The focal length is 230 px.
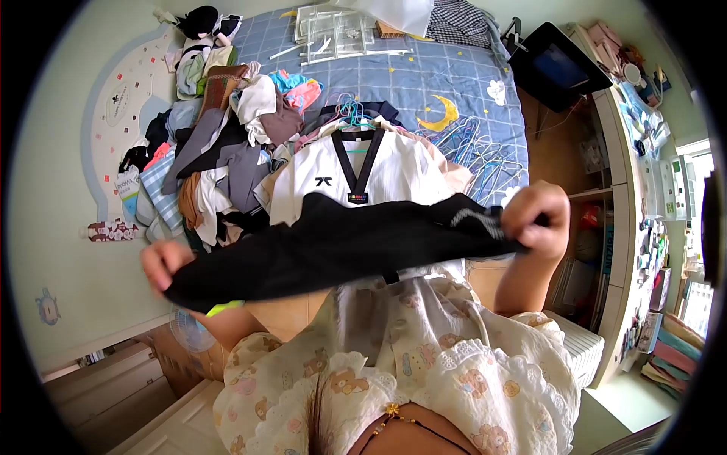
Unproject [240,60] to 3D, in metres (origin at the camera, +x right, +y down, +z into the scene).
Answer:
(-0.736, -1.004, 0.972)

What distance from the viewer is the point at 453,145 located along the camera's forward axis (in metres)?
0.869

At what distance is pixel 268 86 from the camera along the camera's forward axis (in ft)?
2.643

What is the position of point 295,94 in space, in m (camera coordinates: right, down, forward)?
(-0.303, -0.602, 0.883)

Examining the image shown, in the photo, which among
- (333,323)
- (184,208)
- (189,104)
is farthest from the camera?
(189,104)

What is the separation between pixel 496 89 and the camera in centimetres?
85.6

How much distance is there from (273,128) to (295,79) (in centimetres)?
29.5

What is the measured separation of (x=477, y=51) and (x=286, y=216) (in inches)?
48.74

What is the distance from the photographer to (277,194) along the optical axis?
813mm

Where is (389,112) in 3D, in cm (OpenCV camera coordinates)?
(10.8, -47.8, 86.7)

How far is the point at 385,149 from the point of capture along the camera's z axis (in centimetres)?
80.9

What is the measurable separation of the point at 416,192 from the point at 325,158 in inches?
13.75

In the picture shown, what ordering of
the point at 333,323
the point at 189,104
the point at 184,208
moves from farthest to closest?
1. the point at 189,104
2. the point at 184,208
3. the point at 333,323

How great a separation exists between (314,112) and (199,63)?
0.936m

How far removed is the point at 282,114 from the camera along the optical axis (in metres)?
0.885

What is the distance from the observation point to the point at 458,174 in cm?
82.9

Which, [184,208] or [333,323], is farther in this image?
[184,208]

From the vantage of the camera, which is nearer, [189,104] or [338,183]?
[338,183]

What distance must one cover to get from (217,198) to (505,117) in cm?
133.8

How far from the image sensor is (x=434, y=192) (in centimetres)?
77.3

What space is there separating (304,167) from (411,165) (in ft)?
1.240

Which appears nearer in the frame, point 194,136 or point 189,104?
point 194,136

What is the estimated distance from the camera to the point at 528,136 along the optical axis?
1.336 metres
